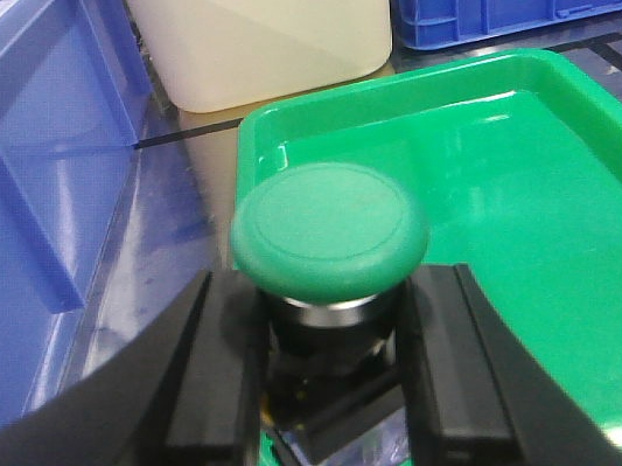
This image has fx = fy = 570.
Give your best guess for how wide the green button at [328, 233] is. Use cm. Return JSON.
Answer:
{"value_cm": 3.5}
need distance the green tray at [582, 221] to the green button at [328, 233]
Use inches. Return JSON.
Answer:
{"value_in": 11.0}
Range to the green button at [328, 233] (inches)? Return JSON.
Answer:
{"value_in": 4.0}
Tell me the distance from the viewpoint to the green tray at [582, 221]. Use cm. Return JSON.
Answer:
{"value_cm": 33.7}
